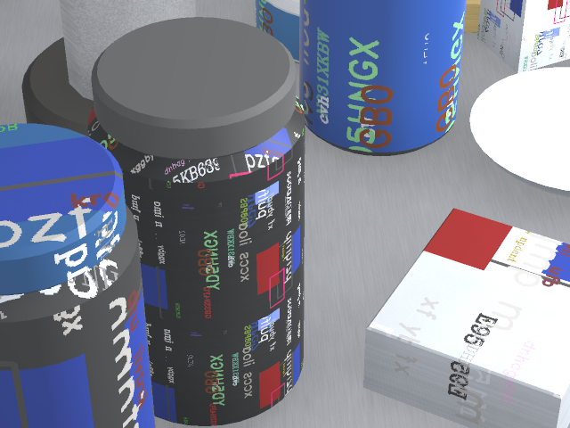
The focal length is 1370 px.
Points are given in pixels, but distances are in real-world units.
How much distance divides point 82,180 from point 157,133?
0.058m

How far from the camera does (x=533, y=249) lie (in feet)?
1.709

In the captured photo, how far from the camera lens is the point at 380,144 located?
0.613 meters

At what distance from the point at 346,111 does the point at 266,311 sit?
0.555ft

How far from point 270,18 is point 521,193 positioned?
161 millimetres

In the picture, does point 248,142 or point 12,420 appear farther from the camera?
point 248,142

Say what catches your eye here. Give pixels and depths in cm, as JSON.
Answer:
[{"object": "jar", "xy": [211, 209], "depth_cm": 42.4}]

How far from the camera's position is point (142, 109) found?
1.357 ft

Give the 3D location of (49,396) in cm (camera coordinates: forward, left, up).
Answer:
(36.2, 6.2, -4.8)

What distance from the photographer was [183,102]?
1.366 feet

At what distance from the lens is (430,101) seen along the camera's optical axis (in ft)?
1.991

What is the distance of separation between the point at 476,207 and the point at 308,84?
95mm

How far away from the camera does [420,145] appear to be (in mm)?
619

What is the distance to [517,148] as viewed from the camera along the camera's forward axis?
0.619 metres

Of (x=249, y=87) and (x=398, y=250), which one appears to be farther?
(x=398, y=250)

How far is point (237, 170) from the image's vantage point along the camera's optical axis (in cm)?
42.0

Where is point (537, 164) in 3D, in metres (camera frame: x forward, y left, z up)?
(0.610, -0.113, 0.022)

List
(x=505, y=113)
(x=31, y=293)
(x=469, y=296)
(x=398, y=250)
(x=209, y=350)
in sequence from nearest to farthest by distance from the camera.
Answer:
1. (x=31, y=293)
2. (x=209, y=350)
3. (x=469, y=296)
4. (x=398, y=250)
5. (x=505, y=113)
